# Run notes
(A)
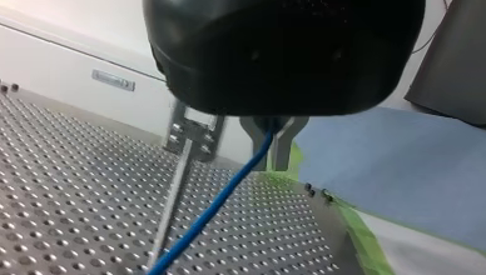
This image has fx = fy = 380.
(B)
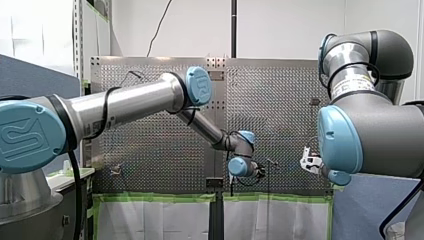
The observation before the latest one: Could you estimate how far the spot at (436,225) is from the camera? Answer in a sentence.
The camera sees the spot at (436,225) at a depth of 777 millimetres.
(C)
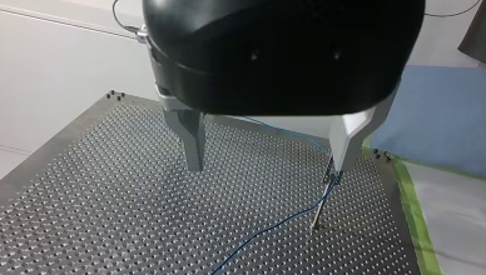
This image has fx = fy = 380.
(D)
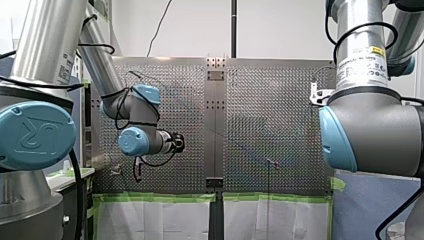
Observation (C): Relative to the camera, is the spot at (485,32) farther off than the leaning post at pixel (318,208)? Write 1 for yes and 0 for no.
1
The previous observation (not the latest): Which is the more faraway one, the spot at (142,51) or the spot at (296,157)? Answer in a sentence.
In terms of distance to the camera, between the spot at (142,51) and the spot at (296,157) the larger belongs to the spot at (142,51).
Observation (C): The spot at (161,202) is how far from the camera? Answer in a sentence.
The distance from the camera to the spot at (161,202) is 719 millimetres.
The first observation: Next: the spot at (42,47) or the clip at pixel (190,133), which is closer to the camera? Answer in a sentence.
In the depth comparison of the spot at (42,47) and the clip at pixel (190,133), the closer one is the clip at pixel (190,133).
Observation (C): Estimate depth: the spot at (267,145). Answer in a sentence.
The spot at (267,145) sits 993 millimetres from the camera.
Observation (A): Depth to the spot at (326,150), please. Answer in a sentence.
The camera sees the spot at (326,150) at a depth of 934 millimetres.
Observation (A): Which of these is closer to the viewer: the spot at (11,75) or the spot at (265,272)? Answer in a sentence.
Between the spot at (11,75) and the spot at (265,272), the one closer to the camera is the spot at (265,272).
